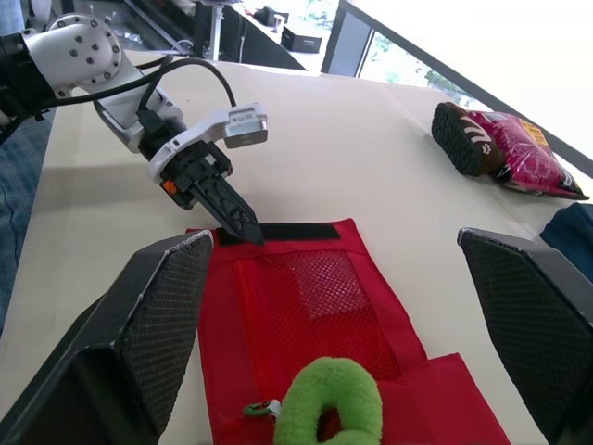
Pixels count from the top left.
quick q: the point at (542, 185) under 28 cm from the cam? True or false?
false
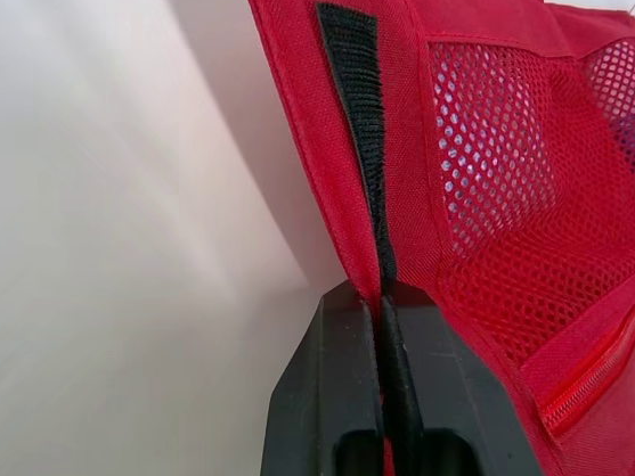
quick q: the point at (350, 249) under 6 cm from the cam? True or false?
false
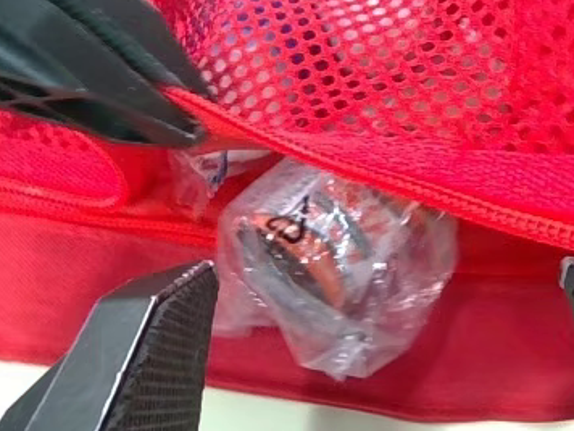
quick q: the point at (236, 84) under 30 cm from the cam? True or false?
true
